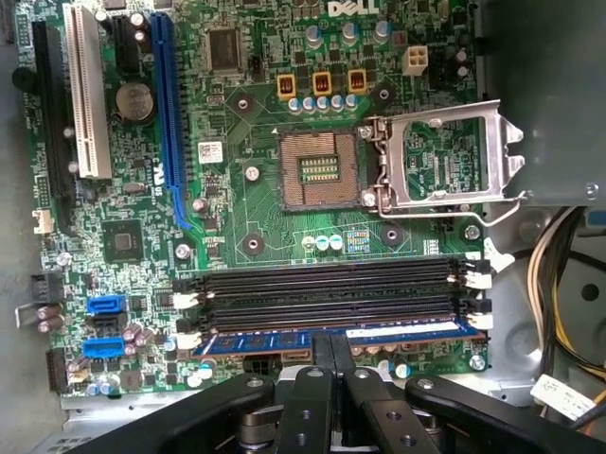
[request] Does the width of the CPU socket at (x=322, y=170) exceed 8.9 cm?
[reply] No
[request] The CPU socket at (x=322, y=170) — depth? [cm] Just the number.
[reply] 20.0
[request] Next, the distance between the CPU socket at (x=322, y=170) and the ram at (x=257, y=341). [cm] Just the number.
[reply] 9.5
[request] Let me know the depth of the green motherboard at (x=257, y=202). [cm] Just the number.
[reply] 20.3
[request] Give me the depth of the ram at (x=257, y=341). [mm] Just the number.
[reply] 189
